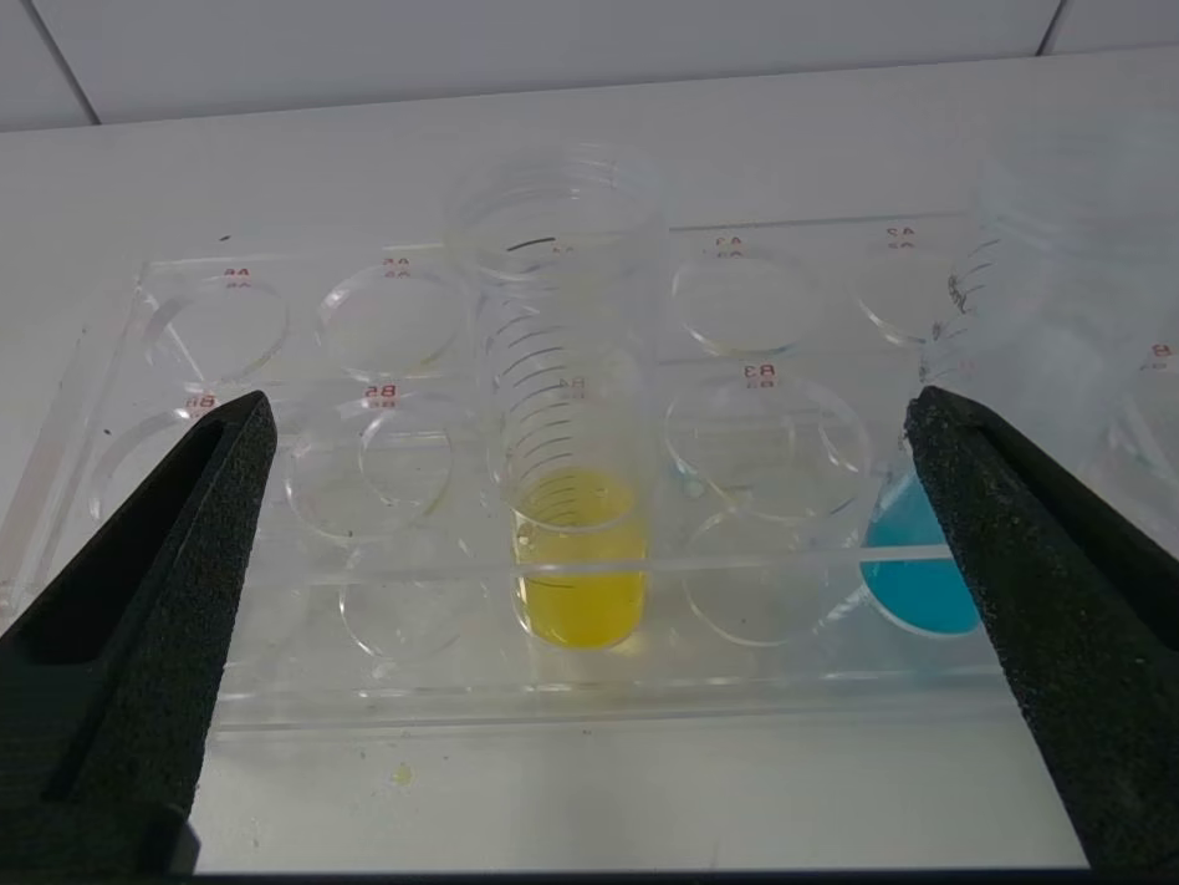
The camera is one hundred ninety-eight millimetres above the table.
